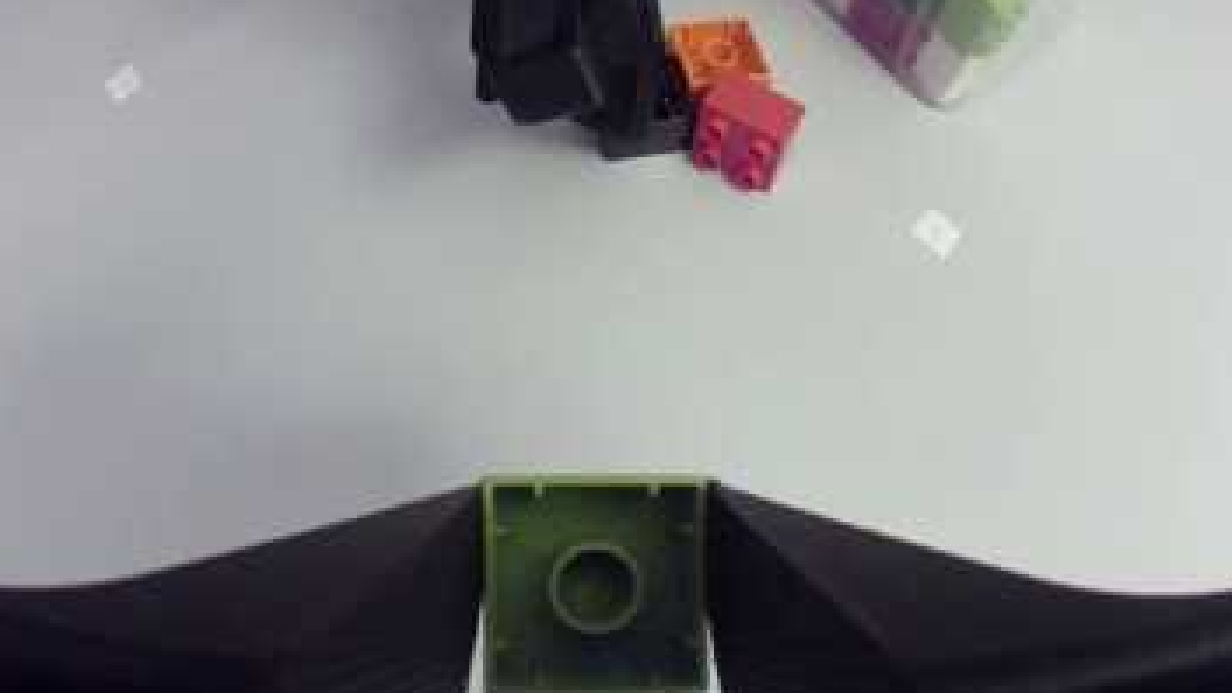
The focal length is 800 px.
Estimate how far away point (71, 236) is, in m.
0.269
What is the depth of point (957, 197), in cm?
28.4
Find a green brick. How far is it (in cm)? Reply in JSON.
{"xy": [593, 540], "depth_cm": 10.6}
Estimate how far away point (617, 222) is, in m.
0.274
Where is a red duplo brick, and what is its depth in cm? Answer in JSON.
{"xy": [750, 120], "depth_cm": 25.6}
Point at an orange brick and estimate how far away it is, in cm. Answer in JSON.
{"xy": [719, 50], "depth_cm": 28.5}
